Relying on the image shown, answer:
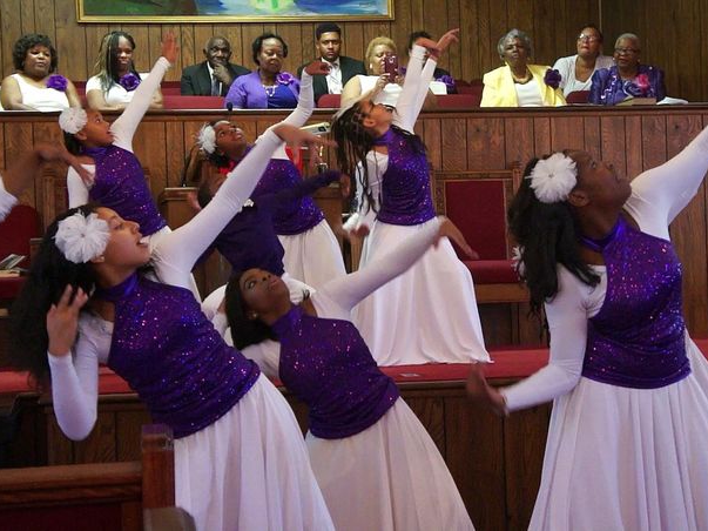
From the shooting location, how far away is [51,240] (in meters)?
3.11

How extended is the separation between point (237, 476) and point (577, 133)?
17.4 feet

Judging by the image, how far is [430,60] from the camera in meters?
6.08

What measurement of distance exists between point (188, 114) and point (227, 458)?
478 centimetres

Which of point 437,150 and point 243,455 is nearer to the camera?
point 243,455

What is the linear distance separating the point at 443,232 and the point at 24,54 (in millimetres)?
5630

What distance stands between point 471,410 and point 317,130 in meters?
2.96

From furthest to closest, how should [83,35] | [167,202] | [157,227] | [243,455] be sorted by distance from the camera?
[83,35], [167,202], [157,227], [243,455]

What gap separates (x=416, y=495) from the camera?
376 centimetres

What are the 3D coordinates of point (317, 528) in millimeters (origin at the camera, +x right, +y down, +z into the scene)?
(-100, 722, 3226)

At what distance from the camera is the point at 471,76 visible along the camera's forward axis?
1124cm

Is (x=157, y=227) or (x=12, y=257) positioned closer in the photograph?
(x=157, y=227)

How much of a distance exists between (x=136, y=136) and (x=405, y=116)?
2.29m

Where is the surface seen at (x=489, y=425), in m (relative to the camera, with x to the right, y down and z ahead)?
(0.54, 0.64, 4.67)

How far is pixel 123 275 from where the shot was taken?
3104 millimetres

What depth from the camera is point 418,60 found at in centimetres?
596

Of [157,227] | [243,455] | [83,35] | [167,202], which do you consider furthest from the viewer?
[83,35]

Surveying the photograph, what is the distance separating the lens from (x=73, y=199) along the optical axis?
18.6 feet

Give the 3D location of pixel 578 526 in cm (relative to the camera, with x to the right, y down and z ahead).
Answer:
(61, 71, 316)

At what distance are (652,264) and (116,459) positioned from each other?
89.4 inches

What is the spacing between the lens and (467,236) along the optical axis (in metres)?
7.70

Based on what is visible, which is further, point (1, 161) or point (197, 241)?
point (1, 161)

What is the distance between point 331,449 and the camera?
12.3 ft
